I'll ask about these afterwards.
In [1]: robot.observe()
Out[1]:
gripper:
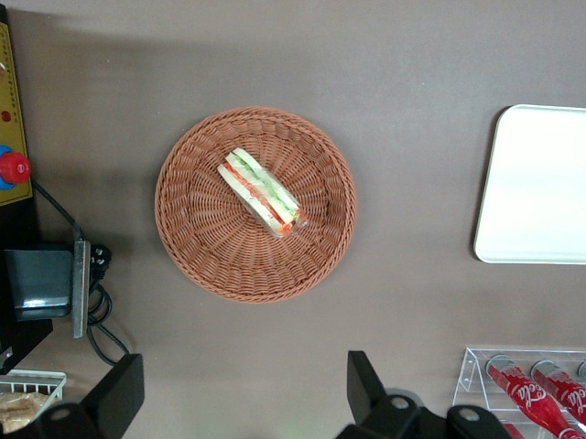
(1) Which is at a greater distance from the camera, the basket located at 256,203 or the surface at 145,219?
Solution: the surface at 145,219
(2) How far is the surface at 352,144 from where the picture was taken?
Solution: 22 inches
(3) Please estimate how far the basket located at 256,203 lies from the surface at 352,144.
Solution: 8 inches
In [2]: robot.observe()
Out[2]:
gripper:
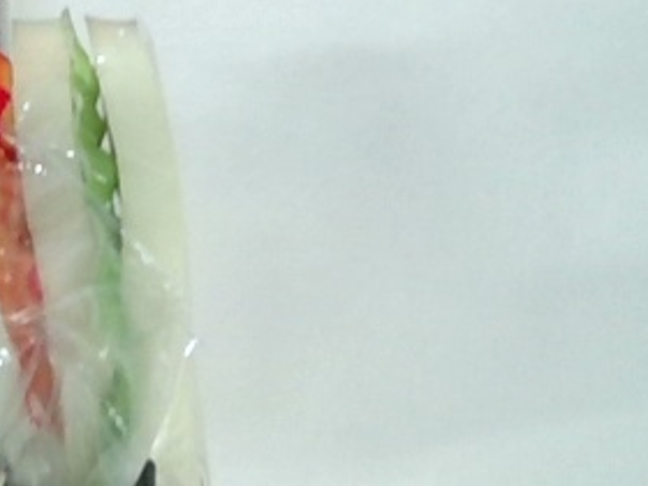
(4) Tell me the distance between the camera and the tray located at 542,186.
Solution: 13 inches
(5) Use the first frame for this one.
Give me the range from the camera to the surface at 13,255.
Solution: 19 inches
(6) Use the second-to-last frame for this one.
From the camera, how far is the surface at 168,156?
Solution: 19 inches
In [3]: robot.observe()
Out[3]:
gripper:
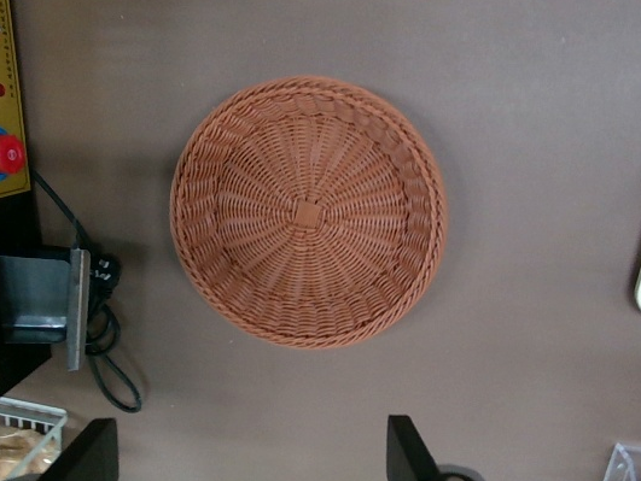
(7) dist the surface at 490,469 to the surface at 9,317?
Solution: 25 inches
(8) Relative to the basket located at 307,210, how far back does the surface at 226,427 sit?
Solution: 4 inches
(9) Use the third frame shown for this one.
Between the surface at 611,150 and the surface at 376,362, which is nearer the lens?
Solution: the surface at 611,150
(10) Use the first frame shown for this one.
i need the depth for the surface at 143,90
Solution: 20 inches
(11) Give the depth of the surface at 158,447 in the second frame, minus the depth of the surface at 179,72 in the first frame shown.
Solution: -14 inches
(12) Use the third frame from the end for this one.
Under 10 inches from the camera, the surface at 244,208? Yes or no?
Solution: no
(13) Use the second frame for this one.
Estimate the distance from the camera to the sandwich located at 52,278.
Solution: 6 inches
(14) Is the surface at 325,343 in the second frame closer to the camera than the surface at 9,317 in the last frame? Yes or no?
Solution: yes
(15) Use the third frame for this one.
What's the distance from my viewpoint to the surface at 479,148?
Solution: 20 inches
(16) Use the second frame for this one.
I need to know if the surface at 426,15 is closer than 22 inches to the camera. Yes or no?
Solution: yes
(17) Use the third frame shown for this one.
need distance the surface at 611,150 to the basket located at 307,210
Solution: 13 inches
